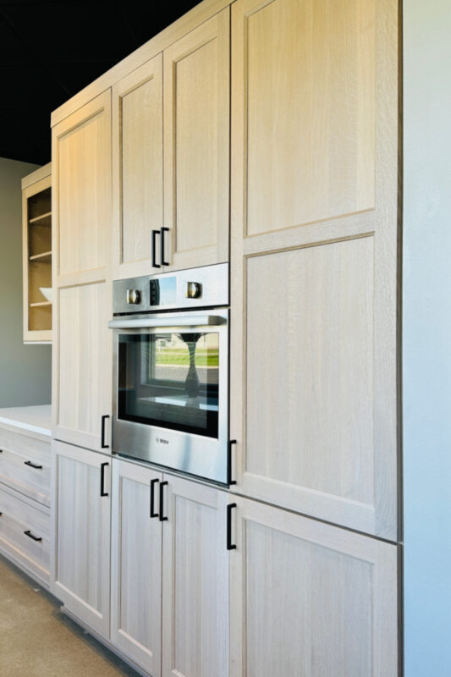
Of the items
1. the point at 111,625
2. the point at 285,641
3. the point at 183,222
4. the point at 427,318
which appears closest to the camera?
the point at 427,318

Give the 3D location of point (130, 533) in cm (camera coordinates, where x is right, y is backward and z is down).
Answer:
(-35, -197, 71)

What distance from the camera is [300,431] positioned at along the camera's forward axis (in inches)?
53.7

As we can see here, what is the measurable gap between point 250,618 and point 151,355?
89cm

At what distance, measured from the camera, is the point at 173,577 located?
5.81 ft

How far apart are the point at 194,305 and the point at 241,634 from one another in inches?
37.9

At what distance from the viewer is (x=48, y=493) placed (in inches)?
103

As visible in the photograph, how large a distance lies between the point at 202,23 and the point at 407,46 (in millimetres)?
781

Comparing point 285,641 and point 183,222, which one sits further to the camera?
point 183,222

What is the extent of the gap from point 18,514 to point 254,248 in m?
2.20

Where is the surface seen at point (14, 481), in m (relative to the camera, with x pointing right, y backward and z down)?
(-1.14, -2.94, 0.78)

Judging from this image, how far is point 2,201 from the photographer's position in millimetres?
4016

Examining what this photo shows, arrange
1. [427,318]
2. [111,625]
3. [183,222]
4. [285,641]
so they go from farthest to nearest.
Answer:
[111,625], [183,222], [285,641], [427,318]

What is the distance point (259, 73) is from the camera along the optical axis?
147 centimetres

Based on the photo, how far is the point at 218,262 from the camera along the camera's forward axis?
161cm

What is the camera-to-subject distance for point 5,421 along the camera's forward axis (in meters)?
3.02

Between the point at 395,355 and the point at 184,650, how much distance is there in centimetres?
123

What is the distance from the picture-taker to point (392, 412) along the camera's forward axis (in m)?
1.15

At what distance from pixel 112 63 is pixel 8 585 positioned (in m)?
2.77

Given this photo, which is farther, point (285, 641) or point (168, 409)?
point (168, 409)

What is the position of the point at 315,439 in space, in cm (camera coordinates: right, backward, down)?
(22, -133, 25)

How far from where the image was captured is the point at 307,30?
135 cm
